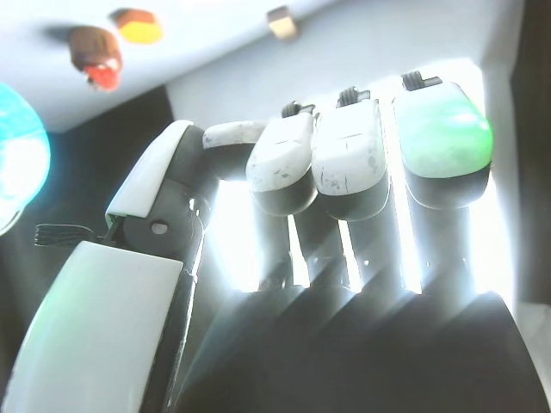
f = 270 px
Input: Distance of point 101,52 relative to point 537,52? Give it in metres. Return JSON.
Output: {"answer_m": 0.574}
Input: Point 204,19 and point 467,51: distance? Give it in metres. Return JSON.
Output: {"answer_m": 0.370}
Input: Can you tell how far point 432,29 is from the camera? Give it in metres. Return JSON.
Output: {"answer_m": 0.360}
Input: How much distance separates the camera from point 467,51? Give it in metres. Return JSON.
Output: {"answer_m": 0.350}
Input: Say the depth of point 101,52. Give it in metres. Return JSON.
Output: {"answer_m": 0.362}
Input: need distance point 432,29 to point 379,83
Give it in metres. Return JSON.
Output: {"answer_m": 0.094}
